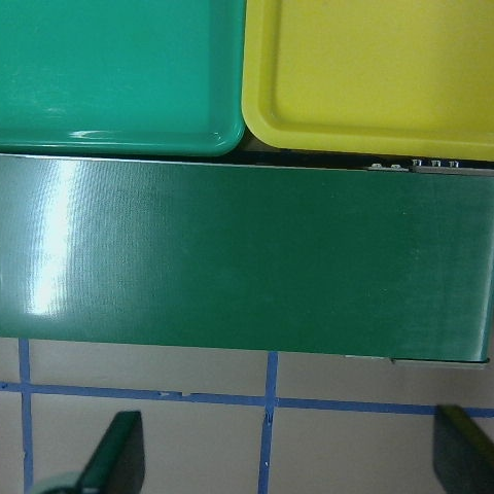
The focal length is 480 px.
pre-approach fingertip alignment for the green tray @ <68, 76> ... 17.4cm left, 17.9cm up
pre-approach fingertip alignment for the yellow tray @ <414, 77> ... 13.1cm right, 17.6cm up
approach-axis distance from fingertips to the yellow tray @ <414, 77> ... 28.0cm
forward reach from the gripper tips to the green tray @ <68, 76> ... 28.6cm
